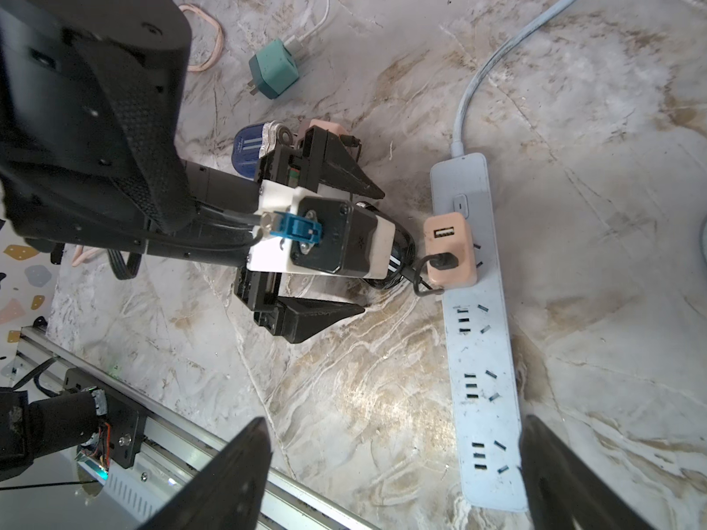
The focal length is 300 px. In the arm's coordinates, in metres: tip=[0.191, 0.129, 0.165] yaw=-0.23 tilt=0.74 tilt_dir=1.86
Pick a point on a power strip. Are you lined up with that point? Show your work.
Power strip: at (478, 368)
Where the gripper would land, going straight down: (469, 371)
Gap right in the image ≈ 0.006 m
Gap up in the image ≈ 0.002 m
Image right, in the arm's axes = (cos(yaw), sin(yaw)) = (cos(-0.23), sin(-0.23)) = (0.974, -0.228)
Image up, in the arm's axes = (-sin(yaw), cos(yaw)) = (0.228, 0.974)
Move = gap right · image right + gap up · image up = 0.006 · (0.974, -0.228) + 0.002 · (0.228, 0.974) = (0.006, 0.001) m
New position = tip + move = (0.191, 0.129) + (0.006, 0.001) = (0.197, 0.130) m
Distance to move = √(0.006² + 0.001²) = 0.006 m
Lined up (within 0.02 m)? 0.006 < 0.02, so yes
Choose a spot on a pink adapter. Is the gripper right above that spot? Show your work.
Pink adapter: at (450, 247)
Where the gripper would land, going straight down: (469, 371)
Gap right in the image ≈ 0.000 m
Gap up in the image ≈ 0.072 m
Image right, in the arm's axes = (cos(yaw), sin(yaw)) = (cos(-0.23), sin(-0.23)) = (0.974, -0.228)
Image up, in the arm's axes = (-sin(yaw), cos(yaw)) = (0.228, 0.974)
Move = gap right · image right + gap up · image up = 0.000 · (0.974, -0.228) + 0.072 · (0.228, 0.974) = (0.016, 0.070) m
New position = tip + move = (0.191, 0.129) + (0.016, 0.070) = (0.207, 0.199) m
Distance to move = √(0.016² + 0.070²) = 0.072 m
Lined up (within 0.02 m)? 0.072 ≥ 0.02, so no
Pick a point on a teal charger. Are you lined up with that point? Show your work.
Teal charger: at (274, 68)
Where the gripper would land, going straight down: (469, 371)
Gap right in the image ≈ -0.201 m
Gap up in the image ≈ 0.284 m
Image right, in the arm's axes = (cos(yaw), sin(yaw)) = (cos(-0.23), sin(-0.23)) = (0.974, -0.228)
Image up, in the arm's axes = (-sin(yaw), cos(yaw)) = (0.228, 0.974)
Move = gap right · image right + gap up · image up = -0.201 · (0.974, -0.228) + 0.284 · (0.228, 0.974) = (-0.131, 0.322) m
New position = tip + move = (0.191, 0.129) + (-0.131, 0.322) = (0.060, 0.451) m
Distance to move = √((-0.131)² + 0.322²) = 0.348 m
Lined up (within 0.02 m)? 0.348 ≥ 0.02, so no
